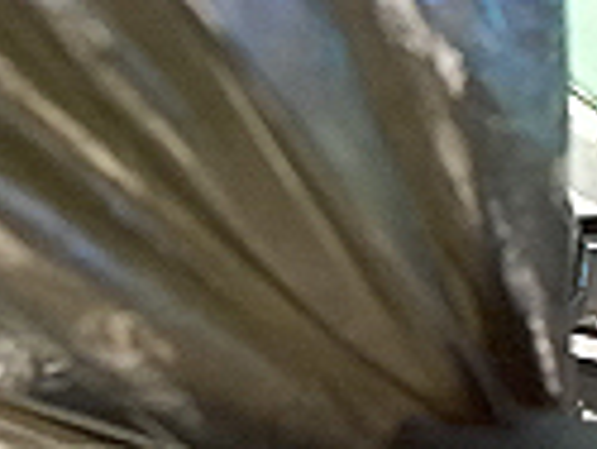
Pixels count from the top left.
What distance is the spot at (93,112) from the camera at, in metres? Reply in plain English.
=> Close to 0.097 m.
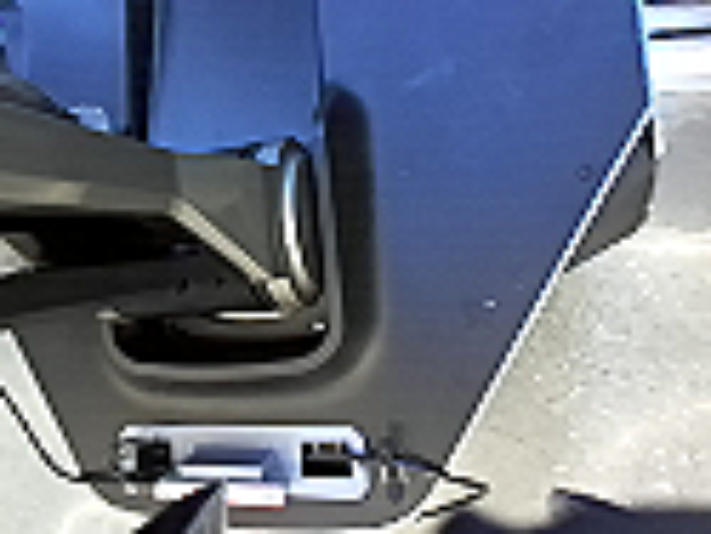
What distance is the spot at (622,48) from the camera at, in metres? Reply in plain English.
=> Close to 0.361 m.
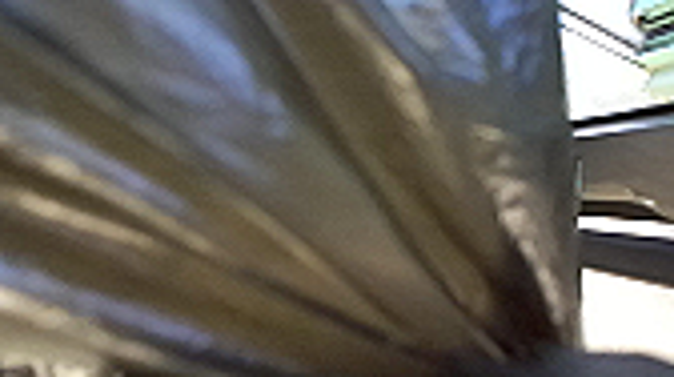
What distance is the spot at (118,358) from the camera at, in metres? Reply in plain English.
=> Close to 0.085 m.
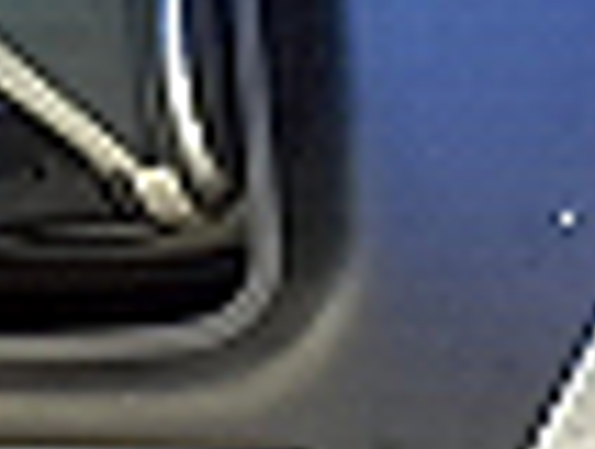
What distance is the spot at (499,50) from the camera at, in metres? Reply in plain English.
=> Close to 0.367 m.
